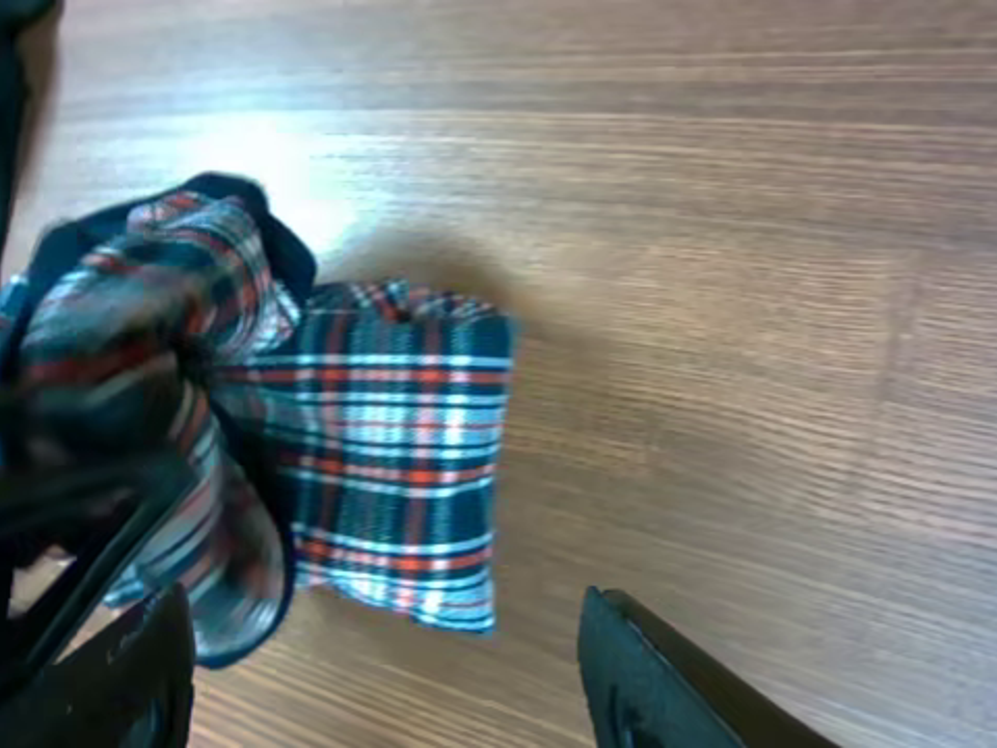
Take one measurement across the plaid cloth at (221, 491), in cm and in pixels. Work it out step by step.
Actual span ≈ 15.5 cm
Opposite edges: (210, 664), (240, 199)
Span in pixels = √((240 - 210)² + (664 - 199)²) = 466 px
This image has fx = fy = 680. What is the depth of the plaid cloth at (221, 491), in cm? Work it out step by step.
Distance from the camera = focal length × actual span / span in pixels = 680 × 15.5 / 466 = 22.6 cm
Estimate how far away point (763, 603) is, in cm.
26.3
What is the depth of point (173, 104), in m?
0.388
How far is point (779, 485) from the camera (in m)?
0.261
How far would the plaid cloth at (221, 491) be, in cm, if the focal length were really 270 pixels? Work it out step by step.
Distance from the camera = focal length × actual span / span in pixels = 270 × 15.5 / 466 = 9.0 cm
